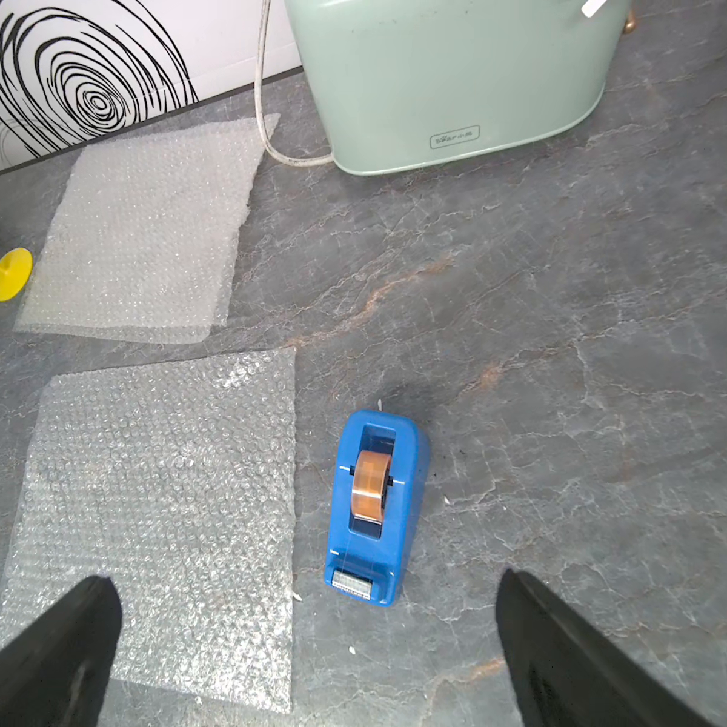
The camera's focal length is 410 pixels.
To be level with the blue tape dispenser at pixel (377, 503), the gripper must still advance 13 cm.
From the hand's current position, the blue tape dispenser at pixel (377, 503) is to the right.
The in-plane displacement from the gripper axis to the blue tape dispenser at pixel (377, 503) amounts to 4 cm right and 10 cm down.
